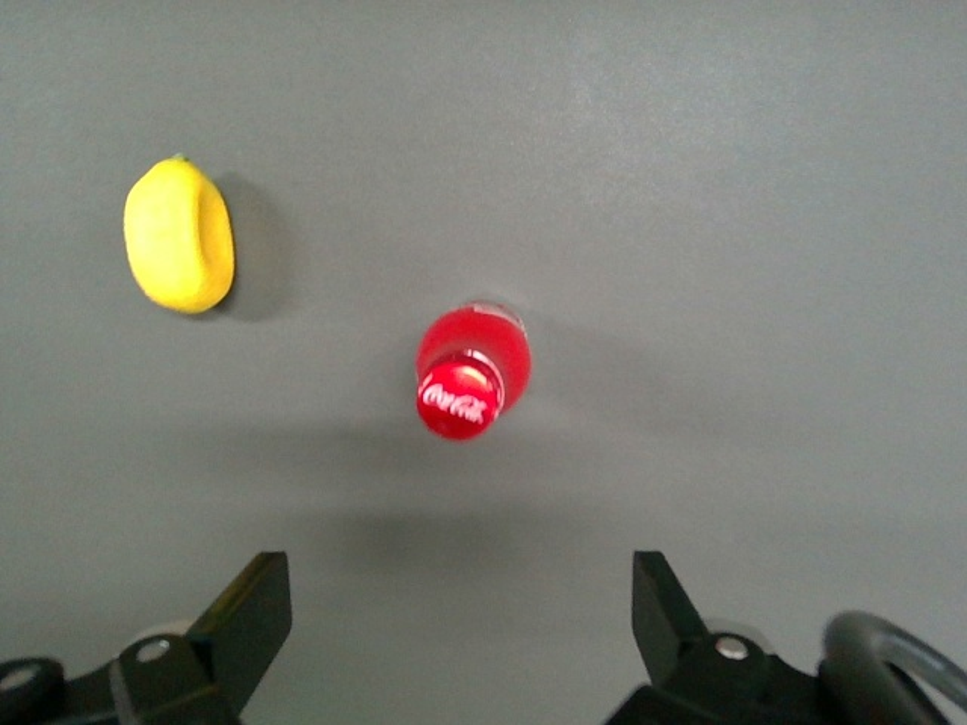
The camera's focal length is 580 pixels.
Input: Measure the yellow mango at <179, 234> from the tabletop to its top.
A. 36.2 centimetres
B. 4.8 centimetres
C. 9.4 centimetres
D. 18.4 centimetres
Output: B. 4.8 centimetres
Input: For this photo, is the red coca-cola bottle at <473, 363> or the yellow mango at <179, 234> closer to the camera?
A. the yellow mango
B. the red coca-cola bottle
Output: B. the red coca-cola bottle
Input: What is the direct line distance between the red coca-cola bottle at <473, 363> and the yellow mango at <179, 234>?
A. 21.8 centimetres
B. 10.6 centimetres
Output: A. 21.8 centimetres
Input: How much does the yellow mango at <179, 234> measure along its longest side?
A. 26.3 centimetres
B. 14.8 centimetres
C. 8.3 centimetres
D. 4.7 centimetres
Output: C. 8.3 centimetres
